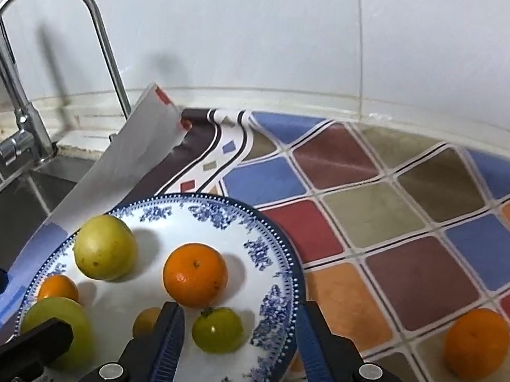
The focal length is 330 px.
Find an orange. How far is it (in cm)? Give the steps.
Location: (195, 274)
Opposite edges: (163, 275), (227, 275)
Size in pixels = 227 − 163 = 64 px
Actual size ≈ 4.0 cm
Depth = focal length × actual size ÷ size in pixels = 330 × 4.0 ÷ 64 = 20.6 cm
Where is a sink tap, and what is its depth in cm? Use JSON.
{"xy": [31, 139], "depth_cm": 44.5}
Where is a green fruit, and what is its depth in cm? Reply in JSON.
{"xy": [215, 332], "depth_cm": 17.2}
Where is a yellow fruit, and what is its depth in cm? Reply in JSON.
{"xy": [104, 246], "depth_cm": 21.2}
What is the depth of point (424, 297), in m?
0.188
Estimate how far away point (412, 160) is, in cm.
26.3
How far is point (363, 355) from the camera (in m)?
0.169
